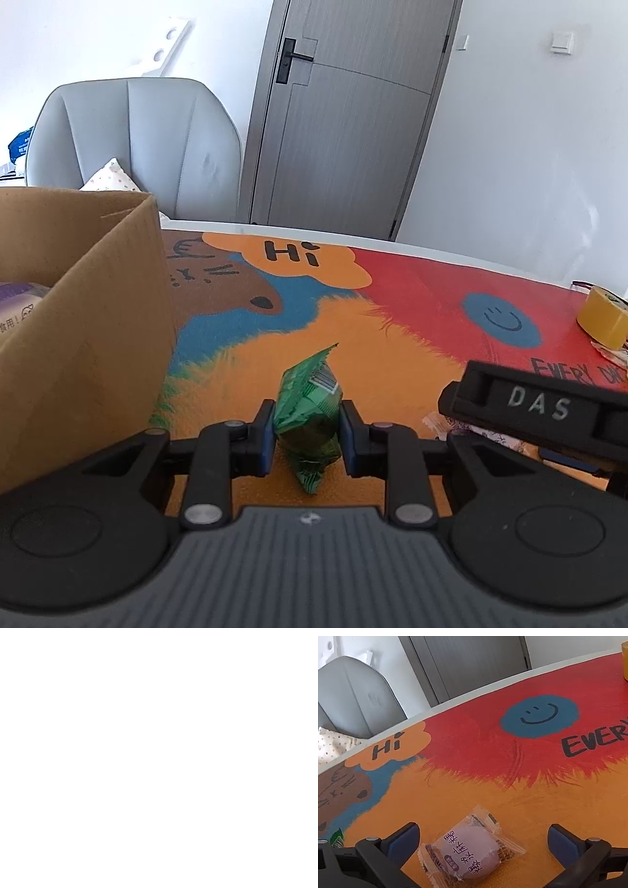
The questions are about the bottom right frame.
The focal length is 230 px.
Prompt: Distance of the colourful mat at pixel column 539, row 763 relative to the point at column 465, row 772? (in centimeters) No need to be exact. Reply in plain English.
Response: The Euclidean distance from the point at column 465, row 772 to the colourful mat at pixel column 539, row 763 measures 7 centimeters.

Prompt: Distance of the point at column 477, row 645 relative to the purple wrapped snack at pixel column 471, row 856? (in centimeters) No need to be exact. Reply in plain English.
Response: The Euclidean distance from the purple wrapped snack at pixel column 471, row 856 to the point at column 477, row 645 measures 172 centimeters.

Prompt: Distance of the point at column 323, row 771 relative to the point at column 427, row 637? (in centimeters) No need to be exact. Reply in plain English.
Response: The Euclidean distance from the point at column 427, row 637 to the point at column 323, row 771 measures 143 centimeters.

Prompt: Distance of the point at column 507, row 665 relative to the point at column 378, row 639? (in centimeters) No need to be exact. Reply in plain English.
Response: The Euclidean distance from the point at column 378, row 639 to the point at column 507, row 665 measures 100 centimeters.

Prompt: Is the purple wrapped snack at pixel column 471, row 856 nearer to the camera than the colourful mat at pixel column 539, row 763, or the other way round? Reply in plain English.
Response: In the comparison between the colourful mat at pixel column 539, row 763 and the purple wrapped snack at pixel column 471, row 856, the closer to the camera is the purple wrapped snack.

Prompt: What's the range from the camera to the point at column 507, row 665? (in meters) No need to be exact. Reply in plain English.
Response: The point at column 507, row 665 appears at a camera distance of 1.73 meters.

